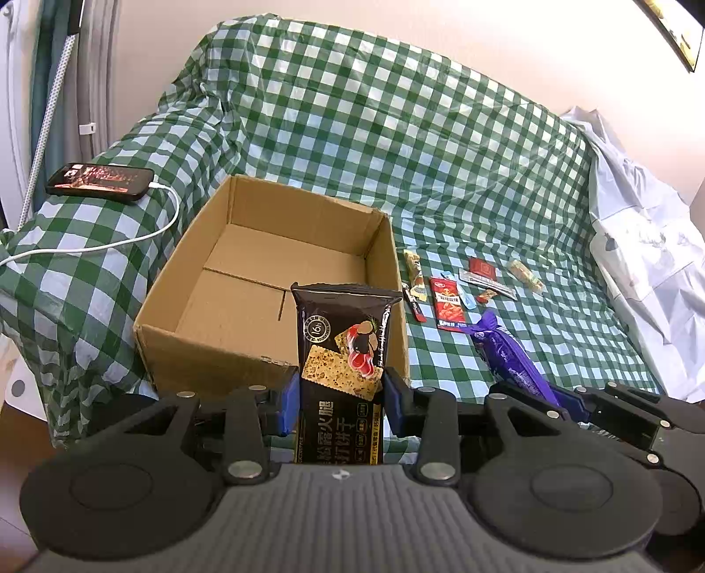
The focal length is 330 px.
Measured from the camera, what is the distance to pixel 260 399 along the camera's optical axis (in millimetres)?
98

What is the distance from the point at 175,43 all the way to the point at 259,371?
1003 millimetres

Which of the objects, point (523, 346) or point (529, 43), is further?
point (529, 43)

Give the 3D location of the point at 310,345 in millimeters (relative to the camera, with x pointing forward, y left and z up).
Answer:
(132, 13, -21)

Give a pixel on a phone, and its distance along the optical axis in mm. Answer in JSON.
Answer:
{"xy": [101, 181], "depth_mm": 333}

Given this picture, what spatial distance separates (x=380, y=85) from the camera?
0.693 metres

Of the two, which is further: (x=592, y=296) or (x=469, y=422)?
(x=592, y=296)

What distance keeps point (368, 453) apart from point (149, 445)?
0.307ft

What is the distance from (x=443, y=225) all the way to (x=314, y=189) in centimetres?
35.3

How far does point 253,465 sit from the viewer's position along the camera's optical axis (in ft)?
0.196

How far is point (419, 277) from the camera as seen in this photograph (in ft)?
2.130

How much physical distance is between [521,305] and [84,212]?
860 mm

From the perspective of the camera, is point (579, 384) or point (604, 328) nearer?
point (579, 384)

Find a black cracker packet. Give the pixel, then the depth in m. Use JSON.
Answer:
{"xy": [342, 347], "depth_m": 0.132}

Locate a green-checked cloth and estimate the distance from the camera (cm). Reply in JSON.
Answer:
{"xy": [397, 145], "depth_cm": 77.4}

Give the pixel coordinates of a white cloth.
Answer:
(652, 264)

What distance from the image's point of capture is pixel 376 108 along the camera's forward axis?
723 mm

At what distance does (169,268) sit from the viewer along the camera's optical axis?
337 mm

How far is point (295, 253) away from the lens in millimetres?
571

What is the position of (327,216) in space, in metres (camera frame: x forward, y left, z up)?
(0.565, 0.027, 0.137)

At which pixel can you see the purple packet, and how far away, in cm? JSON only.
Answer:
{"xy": [511, 356], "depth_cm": 17.4}

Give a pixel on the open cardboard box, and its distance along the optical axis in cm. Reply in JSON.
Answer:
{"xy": [211, 352], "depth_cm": 28.5}

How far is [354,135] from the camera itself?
0.753 meters
